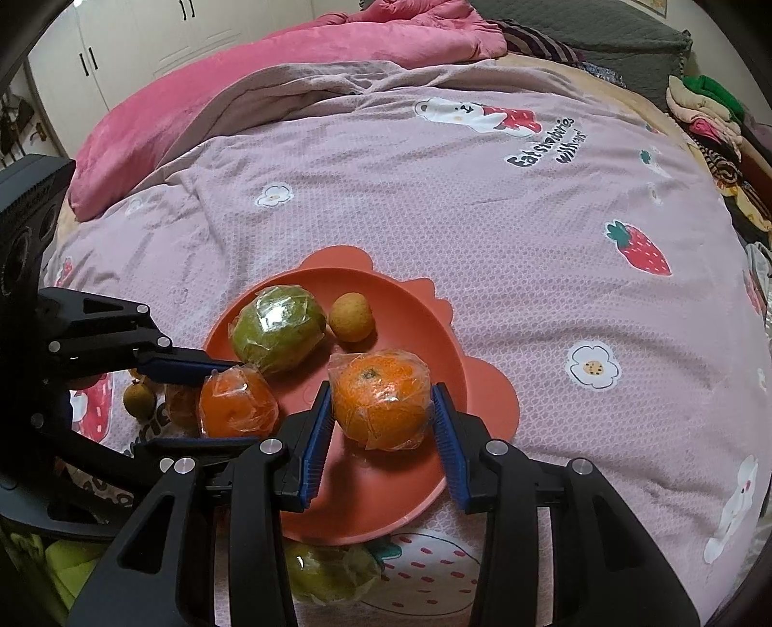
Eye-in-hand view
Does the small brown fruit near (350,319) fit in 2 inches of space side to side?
Yep
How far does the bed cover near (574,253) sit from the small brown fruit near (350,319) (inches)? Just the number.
6.5
